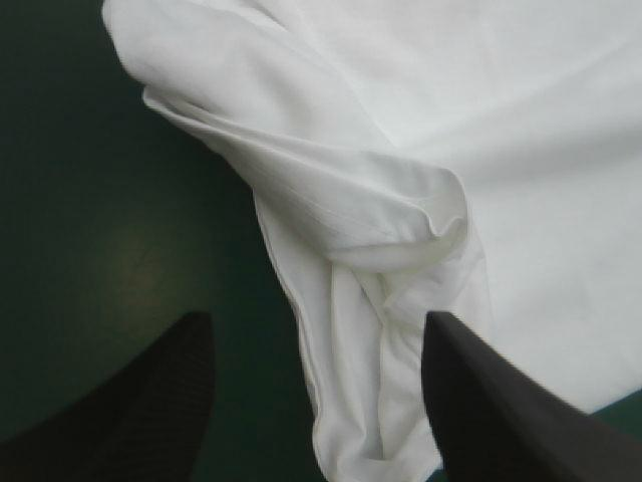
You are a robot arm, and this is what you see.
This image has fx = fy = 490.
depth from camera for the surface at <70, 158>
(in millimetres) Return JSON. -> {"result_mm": 224}
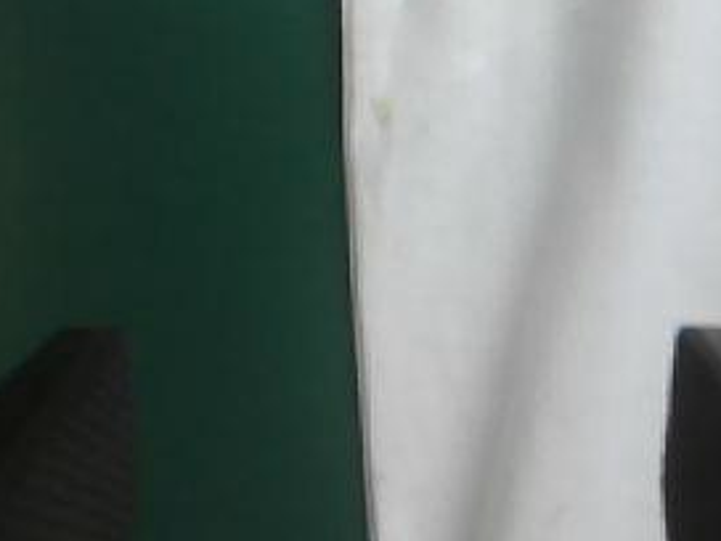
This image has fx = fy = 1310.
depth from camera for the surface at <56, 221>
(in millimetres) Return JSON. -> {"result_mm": 270}
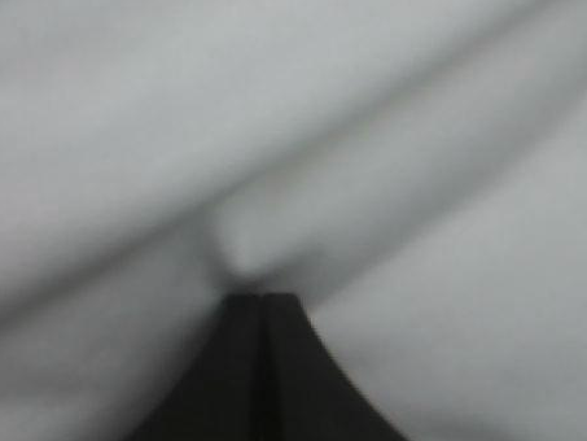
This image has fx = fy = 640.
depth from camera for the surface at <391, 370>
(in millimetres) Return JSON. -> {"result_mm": 129}
